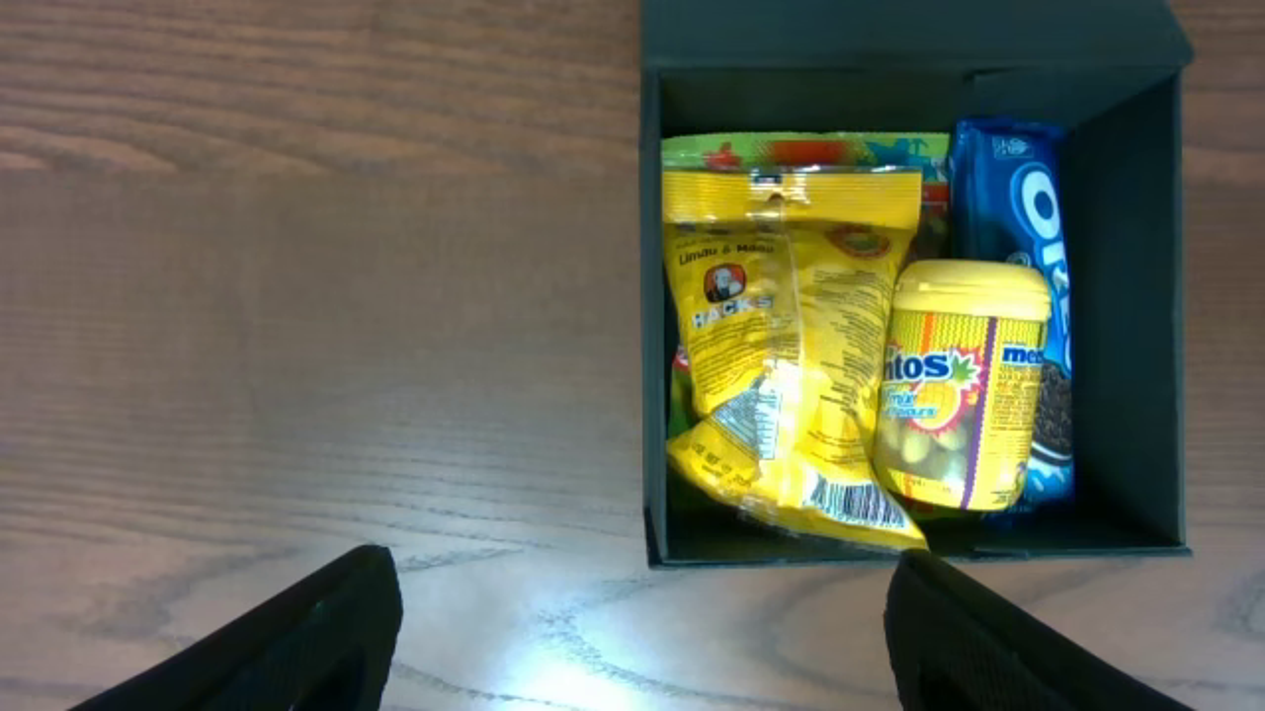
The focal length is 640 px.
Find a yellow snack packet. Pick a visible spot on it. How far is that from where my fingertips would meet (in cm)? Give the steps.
Where the fingertips would meet: pixel (630, 583), depth ~ 9.5 cm
Yellow snack packet: pixel (787, 239), depth ~ 26.3 cm
Forward = object depth - fingertip depth = 26.3 - 9.5 = 16.8 cm
Right of the fingertips ~ 6.2 cm
Down from the fingertips ~ -8.1 cm
Total distance = sqrt(forward**2 + right**2 + down**2) = sqrt(16.8**2 + 6.2**2 + (-8.1)**2) = 19.7 cm
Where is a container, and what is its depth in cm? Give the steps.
Pixel: (963, 356)
Opposite edges: (944, 507), (977, 262)
Span in pixels = sqrt((977 - 944)**2 + (507 - 262)**2) = 247 px
True span ~ 9.2 cm
Depth = focal length * true span / span in pixels = 640 * 9.2 / 247 = 23.8 cm
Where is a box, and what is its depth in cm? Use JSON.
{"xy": [797, 66], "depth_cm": 22.9}
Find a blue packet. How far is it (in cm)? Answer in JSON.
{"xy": [1009, 218], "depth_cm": 27.1}
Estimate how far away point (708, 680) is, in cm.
31.1
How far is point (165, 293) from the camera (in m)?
0.31
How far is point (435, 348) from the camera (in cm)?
30.7
